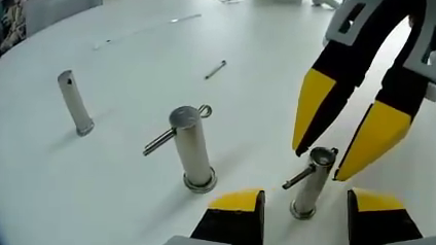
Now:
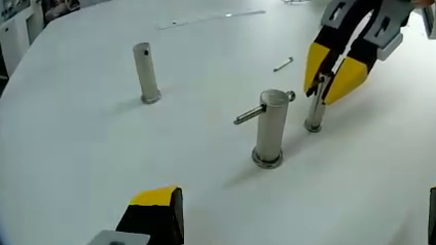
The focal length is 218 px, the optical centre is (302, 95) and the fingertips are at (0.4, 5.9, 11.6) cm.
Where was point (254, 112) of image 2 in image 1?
[164, 138]
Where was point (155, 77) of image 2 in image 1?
[84, 106]
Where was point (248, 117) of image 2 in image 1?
[158, 145]
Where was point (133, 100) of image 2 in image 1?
[69, 132]
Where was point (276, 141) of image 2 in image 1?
[203, 162]
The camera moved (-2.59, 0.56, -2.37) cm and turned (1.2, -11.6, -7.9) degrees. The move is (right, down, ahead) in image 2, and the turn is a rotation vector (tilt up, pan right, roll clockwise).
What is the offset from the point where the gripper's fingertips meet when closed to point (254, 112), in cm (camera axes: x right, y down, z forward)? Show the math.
Same point in image 1: (164, 138)
Lens distortion: too large to triangulate
Depth by eye ≈ 13.5 cm
Right of the camera = (x − centre x) × depth / focal length = (254 − 302) × 13.5 / 218 = -3.0 cm
Down from the camera = (y − centre y) × depth / focal length = (112 − 95) × 13.5 / 218 = 1.1 cm
Offset = (right, down, depth) − fingertips = (-3.0, 1.1, 13.5) − (0.4, 5.9, 11.6) = (-3.4, -4.8, 1.9) cm
Between the fingers? no
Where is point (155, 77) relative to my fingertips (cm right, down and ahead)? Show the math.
Same point in image 1: (84, 106)
Lens distortion: too large to triangulate
Depth by eye ≈ 19.9 cm
Right of the camera ≈ -16.2 cm
Down from the camera ≈ -2.1 cm
Offset = (right, down, depth) − fingertips = (-16.2, -2.1, 19.9) − (0.4, 5.9, 11.6) = (-16.6, -8.0, 8.3) cm
Between the fingers? no
